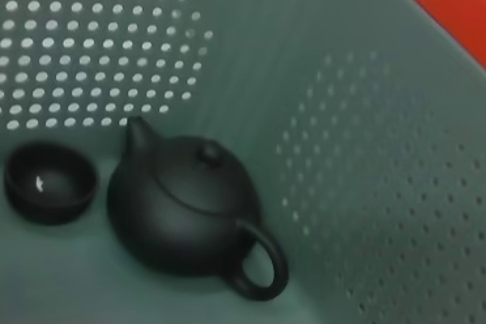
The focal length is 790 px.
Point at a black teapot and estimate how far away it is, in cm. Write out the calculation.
Pixel: (183, 204)
Edge pixels: (109, 182), (264, 229)
Span in the image = √((264 - 109)² + (229 - 182)²) = 162 px
Physical span ≈ 8.4 cm
Distance from the camera = focal length × physical span / span in the image = 790 × 8.4 / 162 = 41.0 cm
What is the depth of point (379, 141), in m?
0.371
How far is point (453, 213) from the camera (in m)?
0.337
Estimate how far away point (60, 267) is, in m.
0.392
